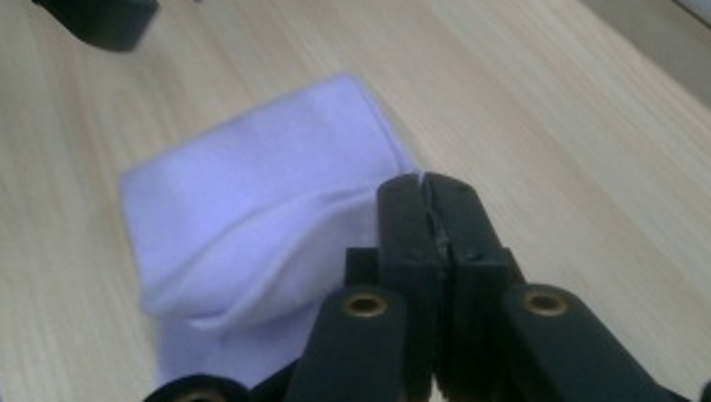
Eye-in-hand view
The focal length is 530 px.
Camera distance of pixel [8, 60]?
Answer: 8.6 inches.
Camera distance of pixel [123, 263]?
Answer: 6.9 inches.
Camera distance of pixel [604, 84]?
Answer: 7.6 inches.
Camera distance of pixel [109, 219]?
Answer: 7.2 inches.
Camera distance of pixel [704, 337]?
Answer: 6.0 inches.
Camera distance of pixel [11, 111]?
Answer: 8.1 inches.
